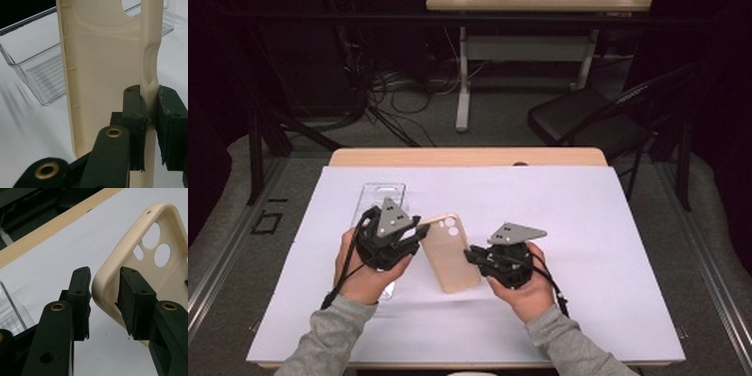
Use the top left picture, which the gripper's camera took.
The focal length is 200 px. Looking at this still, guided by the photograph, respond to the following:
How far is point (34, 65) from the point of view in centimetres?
24.6

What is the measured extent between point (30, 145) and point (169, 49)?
0.233 m

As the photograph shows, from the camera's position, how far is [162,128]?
0.078m

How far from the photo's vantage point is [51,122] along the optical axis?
0.839ft

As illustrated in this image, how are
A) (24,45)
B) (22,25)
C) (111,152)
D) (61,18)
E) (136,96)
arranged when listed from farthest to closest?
(24,45) > (22,25) > (61,18) > (136,96) > (111,152)

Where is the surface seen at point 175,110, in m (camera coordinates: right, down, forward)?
(0.031, 0.007, 0.071)

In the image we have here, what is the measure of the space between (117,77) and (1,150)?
201mm

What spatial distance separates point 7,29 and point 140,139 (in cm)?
28.2

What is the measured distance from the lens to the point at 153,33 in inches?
2.88

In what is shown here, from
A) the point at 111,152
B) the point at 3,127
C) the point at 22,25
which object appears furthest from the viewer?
the point at 22,25

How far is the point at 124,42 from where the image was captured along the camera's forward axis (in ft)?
0.297

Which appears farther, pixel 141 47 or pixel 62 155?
pixel 62 155

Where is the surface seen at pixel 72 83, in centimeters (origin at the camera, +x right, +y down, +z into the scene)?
(-1.4, -0.7, 14.2)

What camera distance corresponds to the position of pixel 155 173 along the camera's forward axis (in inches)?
7.07

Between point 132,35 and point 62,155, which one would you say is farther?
point 62,155

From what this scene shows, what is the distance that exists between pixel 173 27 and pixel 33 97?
0.827ft

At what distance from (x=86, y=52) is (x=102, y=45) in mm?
18

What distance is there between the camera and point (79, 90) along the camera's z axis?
14.4 centimetres

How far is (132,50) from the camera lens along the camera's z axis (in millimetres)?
88

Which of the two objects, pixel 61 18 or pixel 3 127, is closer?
pixel 61 18

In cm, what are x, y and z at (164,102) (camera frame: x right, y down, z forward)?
(2.9, 0.4, 7.9)

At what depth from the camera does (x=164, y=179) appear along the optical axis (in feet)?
0.570

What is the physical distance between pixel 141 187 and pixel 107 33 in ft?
0.265
